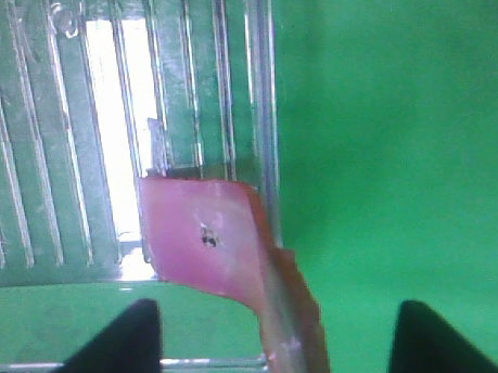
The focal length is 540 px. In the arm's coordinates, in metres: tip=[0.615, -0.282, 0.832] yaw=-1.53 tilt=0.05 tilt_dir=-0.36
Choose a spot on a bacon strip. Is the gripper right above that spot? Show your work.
Bacon strip: at (225, 246)
Spot straight below the gripper: (269, 219)
Offset right in the image ≈ -0.015 m
Offset up in the image ≈ -0.005 m
Image right, in the arm's axes = (cos(yaw), sin(yaw)) = (cos(-1.53), sin(-1.53)) = (0.041, -0.999)
Image up, in the arm's axes = (-sin(yaw), cos(yaw)) = (0.999, 0.041)
Move = offset right × image right + offset up × image up = -0.015 × (0.041, -0.999) + (-0.005) × (0.999, 0.041) = (-0.006, 0.015) m
Goal = tip + move = (0.615, -0.282) + (-0.006, 0.015) = (0.609, -0.267) m
Distance to move = √((-0.006)² + 0.015²) = 0.016 m
Lined up (within 0.02 m)? 0.016 < 0.02, so yes
